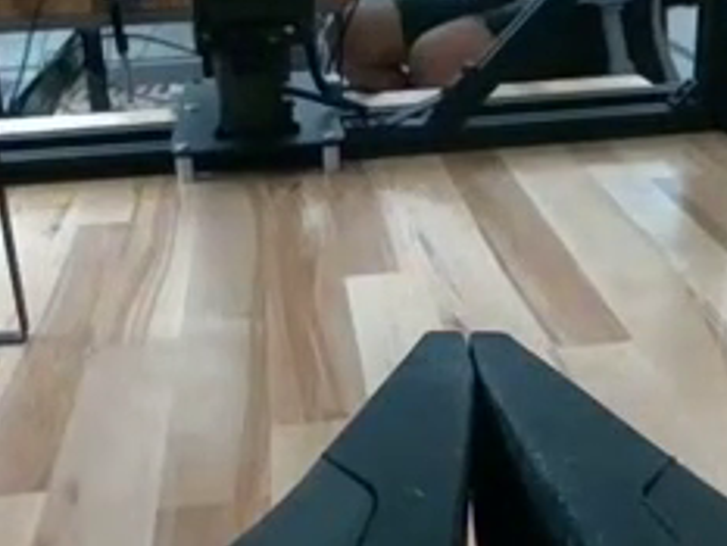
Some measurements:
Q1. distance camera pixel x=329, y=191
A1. approximately 70.6 centimetres

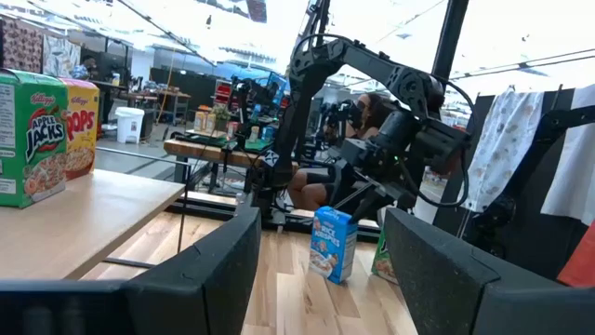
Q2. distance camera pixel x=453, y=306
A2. approximately 6.8 centimetres

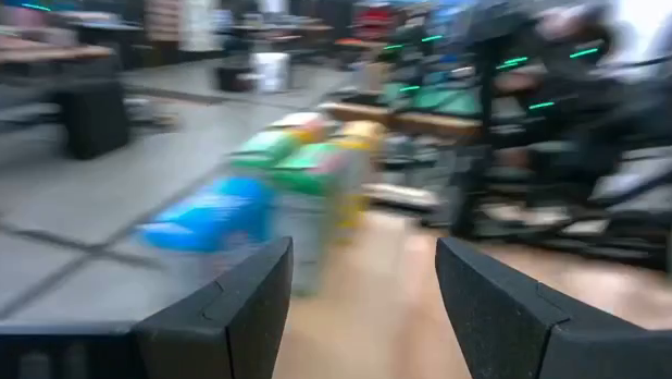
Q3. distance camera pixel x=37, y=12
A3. approximately 257.6 centimetres

